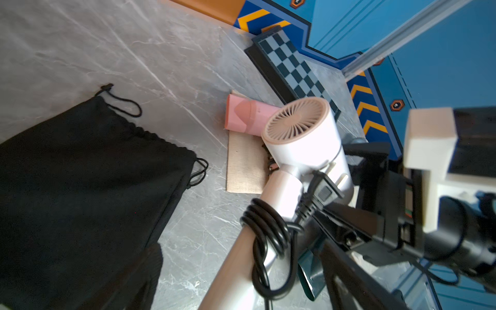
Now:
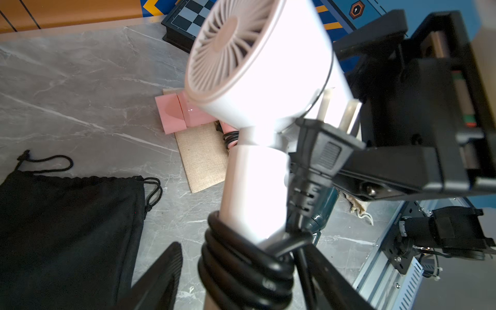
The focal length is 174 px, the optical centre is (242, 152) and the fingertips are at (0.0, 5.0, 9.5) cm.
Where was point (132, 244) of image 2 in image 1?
[167, 212]
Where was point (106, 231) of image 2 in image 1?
[149, 189]
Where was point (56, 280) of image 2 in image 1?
[93, 215]
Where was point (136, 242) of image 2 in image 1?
[170, 212]
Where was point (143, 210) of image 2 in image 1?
[185, 186]
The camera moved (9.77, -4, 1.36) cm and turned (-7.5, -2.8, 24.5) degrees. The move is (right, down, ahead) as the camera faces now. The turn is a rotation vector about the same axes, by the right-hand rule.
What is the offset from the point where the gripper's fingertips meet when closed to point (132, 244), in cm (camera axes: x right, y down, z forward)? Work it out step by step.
Same point in image 1: (167, 212)
Lens distortion: small
With the camera's turn undone = (167, 212) rotated by (7.5, 2.8, -24.5) degrees = (205, 209)
Shift in x = 205 - 132 = 73 px
Pixels from centre = 205 - 242 = -37 px
Depth = (focal length · move right - pixels from centre · move ahead) / shift = (174 · 9.77 - (-37) · 1.36) / 73 = (1699.98 - (-50.32)) / 73 = 1750.3 / 73 = 24.0 cm
Right of the camera ≈ -15.2 cm
Down from the camera ≈ 11.9 cm
Offset = (right, down, depth) - fingertips = (-15.2, 11.9, 24.0) - (0.0, 5.0, 9.5) = (-15.2, 6.9, 14.5) cm
Between the fingers? no
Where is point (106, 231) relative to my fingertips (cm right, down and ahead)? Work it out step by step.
Same point in image 1: (149, 189)
Lens distortion: small
With the camera's turn undone = (149, 189) rotated by (7.5, 2.8, -24.5) degrees = (180, 197)
Shift in x = 180 - 106 = 74 px
Pixels from centre = 180 - 242 = -62 px
Depth = (focal length · move right - pixels from centre · move ahead) / shift = (174 · 9.77 - (-62) · 1.36) / 74 = (1699.98 - (-84.32)) / 74 = 1784.3 / 74 = 24.1 cm
Right of the camera ≈ -19.0 cm
Down from the camera ≈ 10.3 cm
Offset = (right, down, depth) - fingertips = (-19.0, 10.3, 24.1) - (0.0, 5.0, 9.5) = (-19.0, 5.3, 14.6) cm
Between the fingers? no
